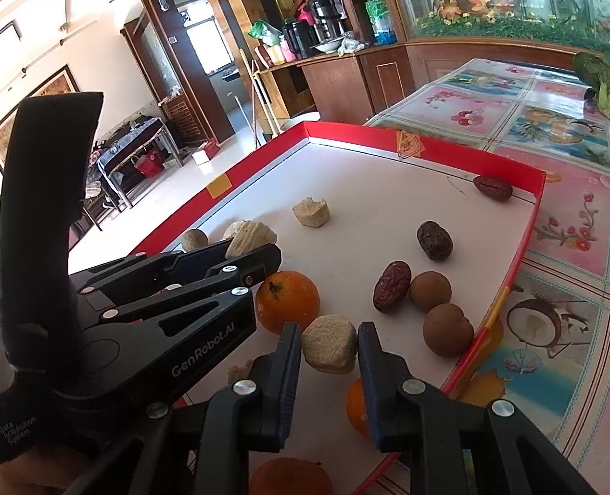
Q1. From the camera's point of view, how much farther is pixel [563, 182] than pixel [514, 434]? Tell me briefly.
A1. 12.5 centimetres behind.

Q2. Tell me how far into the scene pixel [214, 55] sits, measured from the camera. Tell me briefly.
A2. Approximately 400.2 centimetres.

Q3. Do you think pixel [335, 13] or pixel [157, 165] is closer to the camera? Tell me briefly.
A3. Pixel [335, 13], by the look of it.

